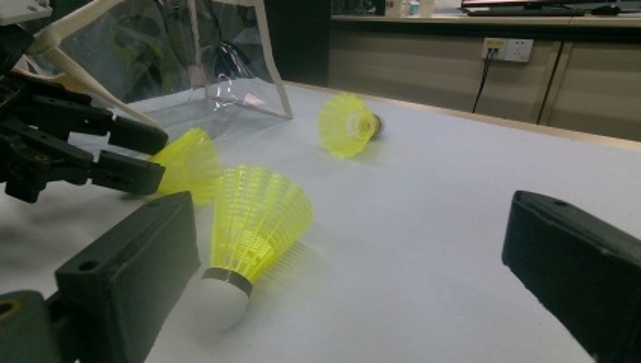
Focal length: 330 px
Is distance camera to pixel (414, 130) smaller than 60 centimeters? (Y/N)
Y.
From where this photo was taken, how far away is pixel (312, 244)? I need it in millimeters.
222
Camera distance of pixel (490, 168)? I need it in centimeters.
30.9
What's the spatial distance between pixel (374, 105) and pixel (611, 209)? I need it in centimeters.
31.8
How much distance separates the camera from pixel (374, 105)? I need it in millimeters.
498
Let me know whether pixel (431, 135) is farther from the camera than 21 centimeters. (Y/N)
Y.
